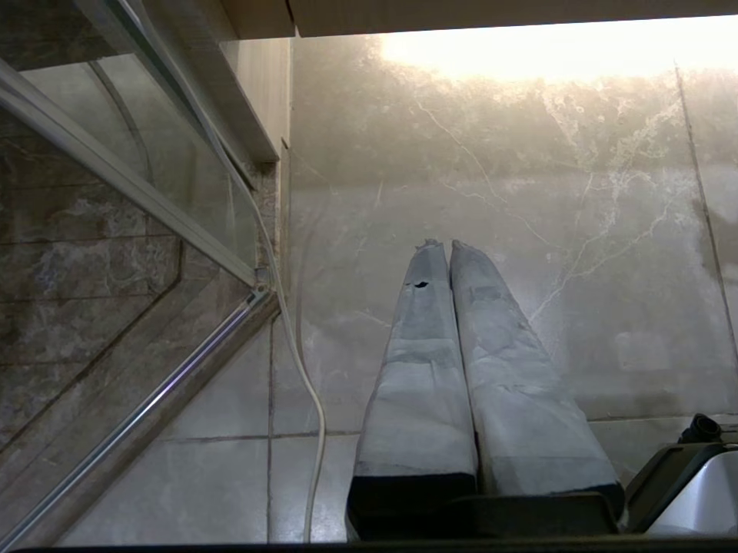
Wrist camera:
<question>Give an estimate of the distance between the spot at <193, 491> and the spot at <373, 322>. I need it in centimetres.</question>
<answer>27.5 cm</answer>
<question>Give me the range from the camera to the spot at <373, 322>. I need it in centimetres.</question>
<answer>60.8 cm</answer>
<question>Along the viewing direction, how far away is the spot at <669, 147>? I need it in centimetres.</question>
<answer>63.8 cm</answer>
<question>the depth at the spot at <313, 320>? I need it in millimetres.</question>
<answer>613 mm</answer>
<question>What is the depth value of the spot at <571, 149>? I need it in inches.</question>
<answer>25.5 in</answer>
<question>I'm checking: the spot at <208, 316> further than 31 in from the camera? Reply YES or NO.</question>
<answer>NO</answer>
